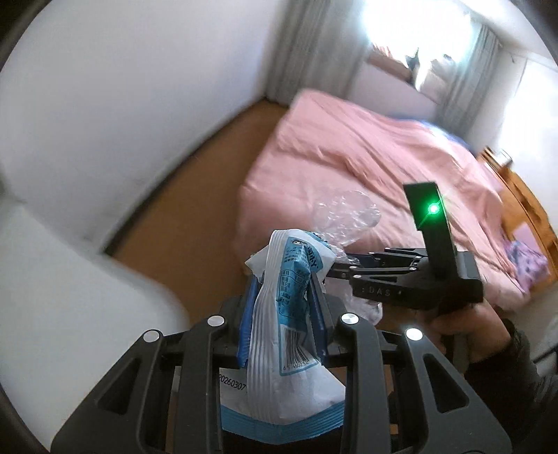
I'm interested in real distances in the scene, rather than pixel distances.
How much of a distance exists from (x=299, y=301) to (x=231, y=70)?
161.6cm

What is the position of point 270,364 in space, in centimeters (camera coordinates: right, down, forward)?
(-0.4, 6.6, 8.7)

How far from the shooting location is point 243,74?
140.1 cm

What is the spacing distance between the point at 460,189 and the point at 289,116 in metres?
1.471

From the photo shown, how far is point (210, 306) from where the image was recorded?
0.737 metres

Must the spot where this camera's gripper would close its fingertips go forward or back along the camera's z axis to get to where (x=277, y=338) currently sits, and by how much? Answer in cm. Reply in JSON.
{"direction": "back", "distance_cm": 3.7}

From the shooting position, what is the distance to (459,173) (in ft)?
4.311

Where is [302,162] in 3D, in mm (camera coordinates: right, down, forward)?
(85, -241, 772)

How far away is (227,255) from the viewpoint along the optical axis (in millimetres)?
900

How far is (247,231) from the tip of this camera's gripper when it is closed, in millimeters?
454

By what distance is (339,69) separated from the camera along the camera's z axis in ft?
6.387

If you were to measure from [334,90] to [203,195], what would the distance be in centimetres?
211.5

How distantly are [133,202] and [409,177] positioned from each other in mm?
1443

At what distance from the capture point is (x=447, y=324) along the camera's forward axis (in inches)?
5.43

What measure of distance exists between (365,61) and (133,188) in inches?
105.54

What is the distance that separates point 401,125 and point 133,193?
87.72 inches

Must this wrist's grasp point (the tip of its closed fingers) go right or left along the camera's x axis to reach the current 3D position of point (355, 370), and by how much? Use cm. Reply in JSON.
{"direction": "right", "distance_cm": 2.4}

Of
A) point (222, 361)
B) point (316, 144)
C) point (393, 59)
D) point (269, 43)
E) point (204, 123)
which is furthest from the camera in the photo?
point (393, 59)

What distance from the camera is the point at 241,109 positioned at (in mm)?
1790

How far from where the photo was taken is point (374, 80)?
76.56 inches

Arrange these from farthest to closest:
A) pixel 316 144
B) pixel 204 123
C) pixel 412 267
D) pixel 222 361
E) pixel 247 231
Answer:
pixel 204 123
pixel 316 144
pixel 247 231
pixel 412 267
pixel 222 361

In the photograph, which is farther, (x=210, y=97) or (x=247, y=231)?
(x=210, y=97)

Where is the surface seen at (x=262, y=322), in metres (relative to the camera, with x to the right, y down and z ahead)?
(-0.008, 0.047, 0.099)

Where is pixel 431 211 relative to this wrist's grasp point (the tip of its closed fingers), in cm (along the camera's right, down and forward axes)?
(11.7, -4.7, 0.4)

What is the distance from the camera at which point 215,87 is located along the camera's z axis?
3.691ft

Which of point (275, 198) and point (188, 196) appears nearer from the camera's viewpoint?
point (275, 198)

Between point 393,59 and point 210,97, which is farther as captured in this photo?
point 393,59
